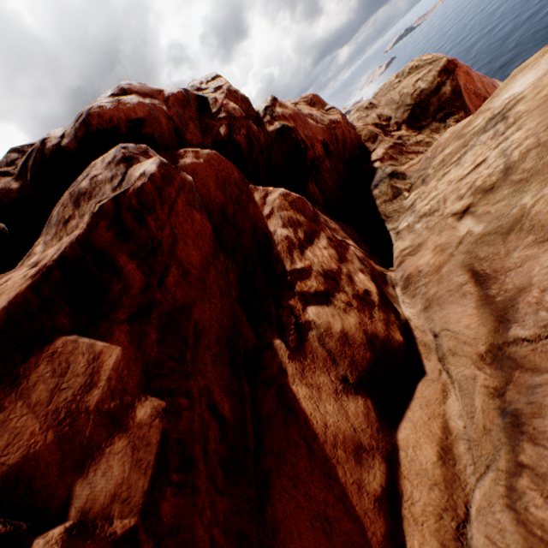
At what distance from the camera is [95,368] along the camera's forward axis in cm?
384

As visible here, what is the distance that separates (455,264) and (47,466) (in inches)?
354

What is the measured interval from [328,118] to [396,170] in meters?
6.09

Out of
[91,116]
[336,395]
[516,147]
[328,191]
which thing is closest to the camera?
[336,395]

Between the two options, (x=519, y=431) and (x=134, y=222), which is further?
(x=134, y=222)

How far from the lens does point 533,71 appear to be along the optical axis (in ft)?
27.5

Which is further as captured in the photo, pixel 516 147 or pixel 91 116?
pixel 91 116

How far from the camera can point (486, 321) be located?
5617 mm

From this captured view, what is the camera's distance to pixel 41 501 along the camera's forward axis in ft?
9.57

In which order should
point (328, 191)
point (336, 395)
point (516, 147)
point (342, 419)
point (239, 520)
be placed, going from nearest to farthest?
point (239, 520)
point (342, 419)
point (336, 395)
point (516, 147)
point (328, 191)

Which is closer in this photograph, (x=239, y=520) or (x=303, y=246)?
(x=239, y=520)

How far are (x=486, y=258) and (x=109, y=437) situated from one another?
821 centimetres

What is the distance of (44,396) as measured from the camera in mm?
3412

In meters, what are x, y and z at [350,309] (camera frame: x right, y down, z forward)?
(1.99, 0.92, 7.10)

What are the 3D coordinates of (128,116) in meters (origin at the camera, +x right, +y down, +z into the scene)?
(-4.49, -4.88, 8.47)

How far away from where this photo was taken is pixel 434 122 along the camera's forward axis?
54.7 ft

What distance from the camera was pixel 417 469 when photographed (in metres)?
5.04

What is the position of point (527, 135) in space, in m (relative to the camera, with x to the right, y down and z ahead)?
(6.54, -3.58, 7.09)

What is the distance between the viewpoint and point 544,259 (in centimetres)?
510

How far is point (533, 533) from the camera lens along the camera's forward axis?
3230 millimetres

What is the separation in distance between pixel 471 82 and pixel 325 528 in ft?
77.0

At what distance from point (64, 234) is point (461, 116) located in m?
20.0

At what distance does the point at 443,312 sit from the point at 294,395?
452cm
